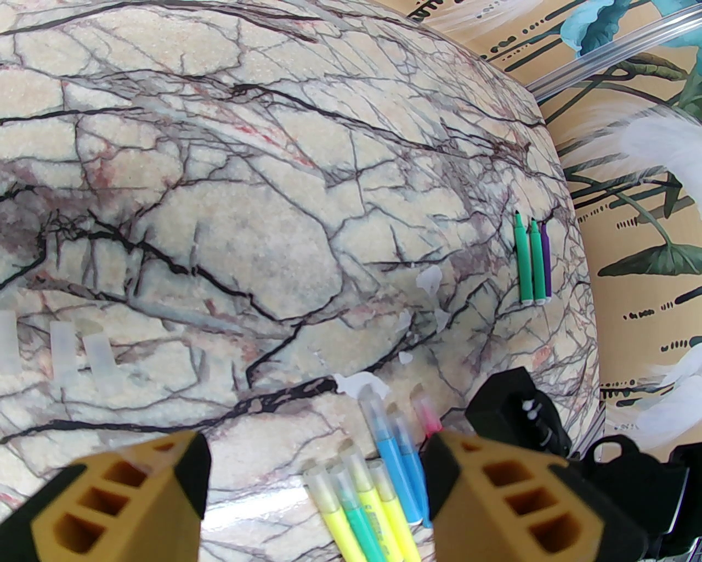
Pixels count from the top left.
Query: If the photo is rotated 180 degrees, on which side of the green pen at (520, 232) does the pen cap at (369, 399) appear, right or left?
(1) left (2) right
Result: (2)
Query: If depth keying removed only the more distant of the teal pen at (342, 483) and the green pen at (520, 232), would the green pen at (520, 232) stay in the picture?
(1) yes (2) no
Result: (2)
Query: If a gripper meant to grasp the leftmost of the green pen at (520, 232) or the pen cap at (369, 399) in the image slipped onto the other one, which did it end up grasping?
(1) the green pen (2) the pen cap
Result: (1)
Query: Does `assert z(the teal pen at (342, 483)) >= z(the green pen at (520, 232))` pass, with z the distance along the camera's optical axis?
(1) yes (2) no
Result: (2)
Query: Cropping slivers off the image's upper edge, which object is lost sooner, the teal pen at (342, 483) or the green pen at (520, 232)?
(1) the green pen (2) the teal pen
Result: (1)
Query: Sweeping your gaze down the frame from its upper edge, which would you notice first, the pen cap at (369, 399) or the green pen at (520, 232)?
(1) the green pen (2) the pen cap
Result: (1)
